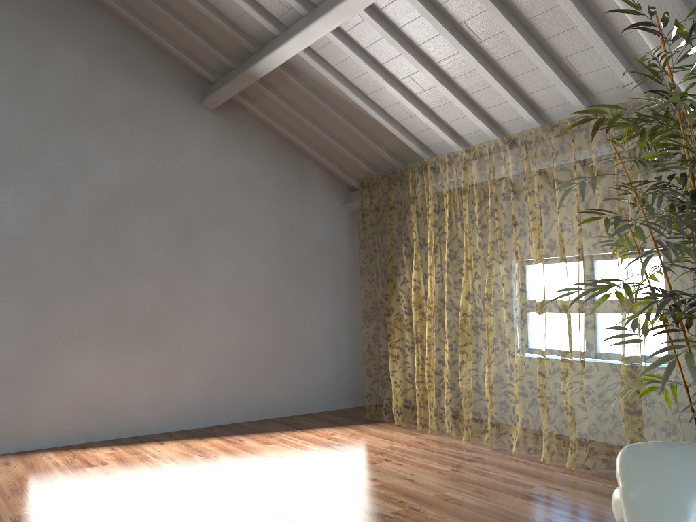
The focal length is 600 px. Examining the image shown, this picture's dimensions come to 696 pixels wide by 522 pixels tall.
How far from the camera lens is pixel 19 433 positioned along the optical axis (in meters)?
5.02

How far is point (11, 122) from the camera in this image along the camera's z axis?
514cm

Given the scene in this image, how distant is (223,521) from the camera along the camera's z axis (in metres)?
3.33

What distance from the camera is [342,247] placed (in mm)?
7088

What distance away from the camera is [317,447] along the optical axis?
505cm

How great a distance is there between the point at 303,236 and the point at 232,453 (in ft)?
8.77

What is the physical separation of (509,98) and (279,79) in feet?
7.24

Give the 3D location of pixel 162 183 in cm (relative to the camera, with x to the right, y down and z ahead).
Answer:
(-181, -76, 587)

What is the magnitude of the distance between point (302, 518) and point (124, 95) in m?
4.25

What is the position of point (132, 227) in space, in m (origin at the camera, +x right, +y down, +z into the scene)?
(-2.03, -0.32, 5.68)

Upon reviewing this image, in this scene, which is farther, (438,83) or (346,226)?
(346,226)

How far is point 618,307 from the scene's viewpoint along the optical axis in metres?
9.78

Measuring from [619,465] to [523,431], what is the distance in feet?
38.6

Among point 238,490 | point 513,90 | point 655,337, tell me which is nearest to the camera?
point 238,490

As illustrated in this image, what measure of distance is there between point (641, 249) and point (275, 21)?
3.44 metres

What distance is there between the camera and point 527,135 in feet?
42.8

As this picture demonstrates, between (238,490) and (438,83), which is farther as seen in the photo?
(438,83)

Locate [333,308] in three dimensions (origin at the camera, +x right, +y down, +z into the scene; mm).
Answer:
(-169, 545, 6957)

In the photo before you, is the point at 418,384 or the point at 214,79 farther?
the point at 418,384

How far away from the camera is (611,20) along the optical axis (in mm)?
3775

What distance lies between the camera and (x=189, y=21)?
5.39 m

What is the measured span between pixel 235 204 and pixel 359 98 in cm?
180

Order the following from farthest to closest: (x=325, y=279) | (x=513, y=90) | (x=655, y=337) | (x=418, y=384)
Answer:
(x=418, y=384)
(x=655, y=337)
(x=325, y=279)
(x=513, y=90)
